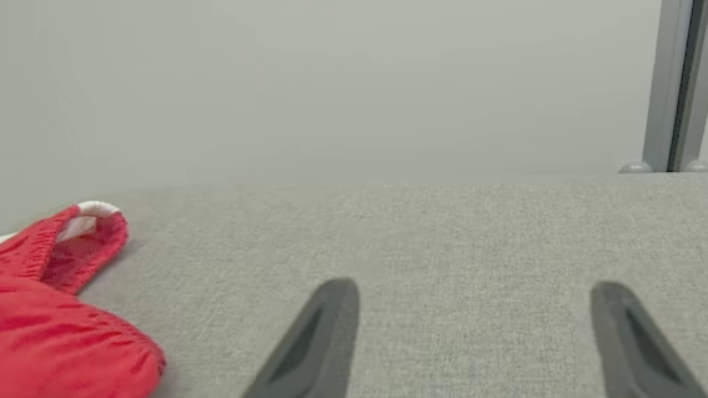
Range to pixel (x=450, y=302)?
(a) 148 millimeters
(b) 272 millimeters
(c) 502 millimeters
b
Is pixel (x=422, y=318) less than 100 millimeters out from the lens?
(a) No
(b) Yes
a
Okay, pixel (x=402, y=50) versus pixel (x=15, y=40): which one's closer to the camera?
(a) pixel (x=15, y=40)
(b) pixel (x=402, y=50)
b
